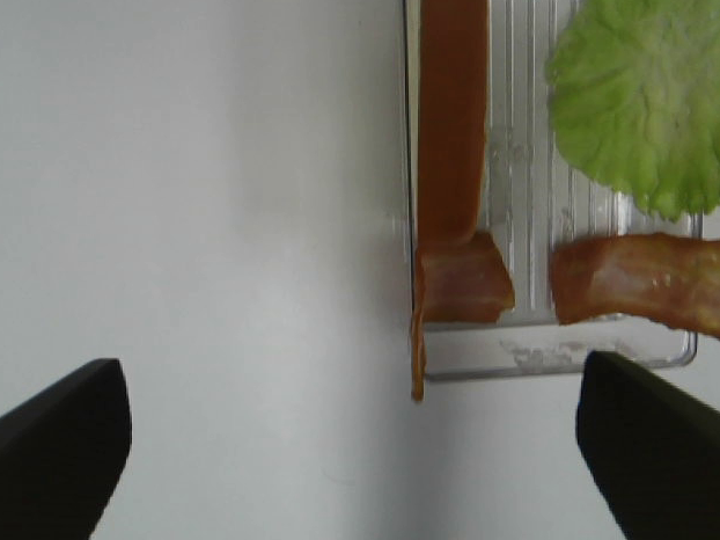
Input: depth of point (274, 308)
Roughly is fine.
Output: 0.31m
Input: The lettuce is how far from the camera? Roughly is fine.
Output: 0.27m
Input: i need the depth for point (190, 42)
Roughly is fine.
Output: 0.28m
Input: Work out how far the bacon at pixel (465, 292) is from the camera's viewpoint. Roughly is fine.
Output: 0.31m
